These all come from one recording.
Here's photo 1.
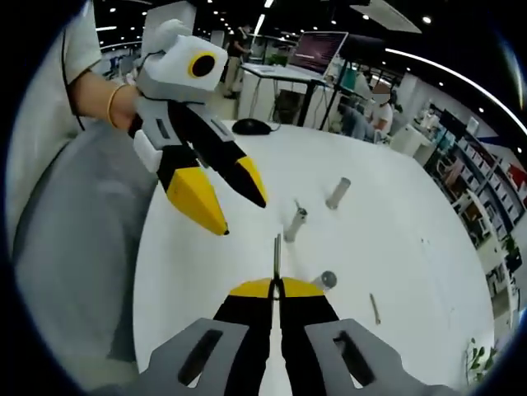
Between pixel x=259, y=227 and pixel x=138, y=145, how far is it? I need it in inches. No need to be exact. 8
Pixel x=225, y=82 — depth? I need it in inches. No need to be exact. 115
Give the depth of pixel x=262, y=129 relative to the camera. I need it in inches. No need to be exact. 18
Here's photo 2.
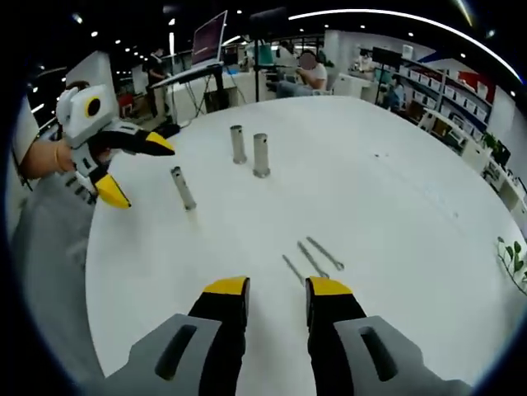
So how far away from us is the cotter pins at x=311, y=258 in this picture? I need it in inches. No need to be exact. 7
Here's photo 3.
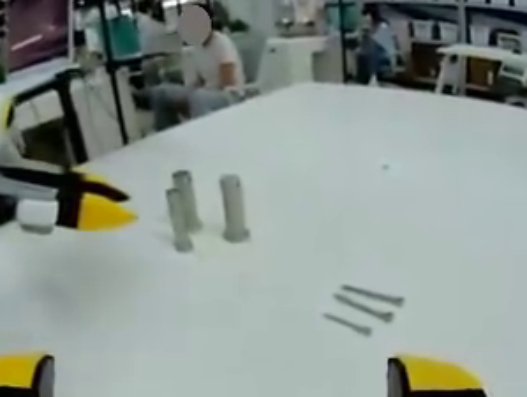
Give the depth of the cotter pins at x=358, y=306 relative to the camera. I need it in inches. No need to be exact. 11
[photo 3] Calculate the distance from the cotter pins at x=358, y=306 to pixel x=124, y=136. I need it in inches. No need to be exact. 80
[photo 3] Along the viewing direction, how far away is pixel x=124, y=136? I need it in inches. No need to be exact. 81
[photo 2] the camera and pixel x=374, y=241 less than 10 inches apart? yes
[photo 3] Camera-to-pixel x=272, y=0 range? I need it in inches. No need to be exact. 205
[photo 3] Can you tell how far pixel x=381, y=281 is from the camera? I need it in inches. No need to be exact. 12
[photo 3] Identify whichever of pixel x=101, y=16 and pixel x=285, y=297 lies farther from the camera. pixel x=101, y=16
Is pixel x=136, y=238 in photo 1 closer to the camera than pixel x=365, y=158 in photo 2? yes
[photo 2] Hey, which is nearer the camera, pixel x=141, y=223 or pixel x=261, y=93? pixel x=141, y=223
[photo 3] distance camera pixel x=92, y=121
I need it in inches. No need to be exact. 80
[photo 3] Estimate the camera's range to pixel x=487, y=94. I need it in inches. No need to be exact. 155
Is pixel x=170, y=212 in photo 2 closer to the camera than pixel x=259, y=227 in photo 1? yes
